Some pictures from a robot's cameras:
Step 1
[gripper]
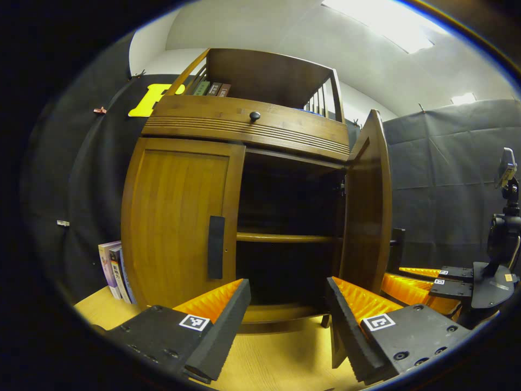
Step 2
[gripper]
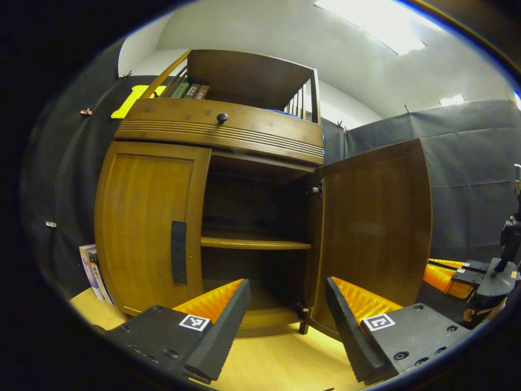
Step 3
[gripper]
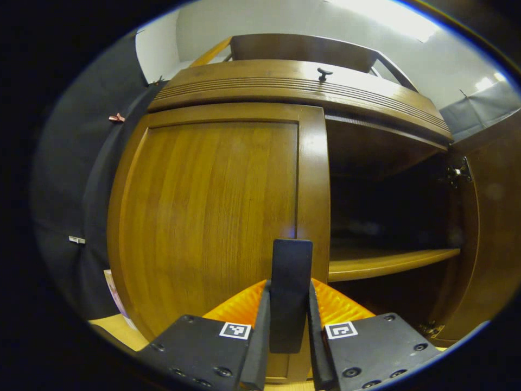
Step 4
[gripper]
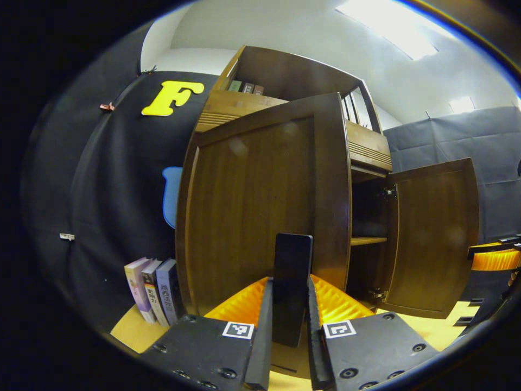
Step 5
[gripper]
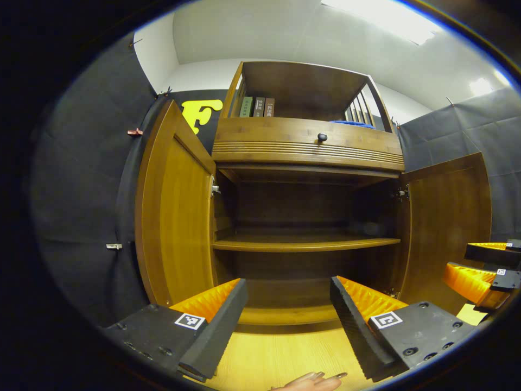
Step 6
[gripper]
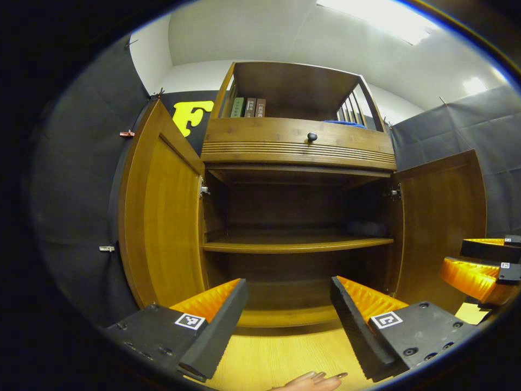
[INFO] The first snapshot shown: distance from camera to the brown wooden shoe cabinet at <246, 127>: 39.7 cm.
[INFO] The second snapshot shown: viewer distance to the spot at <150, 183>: 33.2 cm.
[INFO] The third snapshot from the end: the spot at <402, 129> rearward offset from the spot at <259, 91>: 34.9 cm.
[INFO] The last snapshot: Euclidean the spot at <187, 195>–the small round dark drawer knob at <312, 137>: 33.8 cm.
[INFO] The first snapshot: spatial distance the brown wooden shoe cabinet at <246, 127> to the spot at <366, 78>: 242.6 cm.
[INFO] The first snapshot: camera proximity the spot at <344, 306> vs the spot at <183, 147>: The spot at <344, 306>.
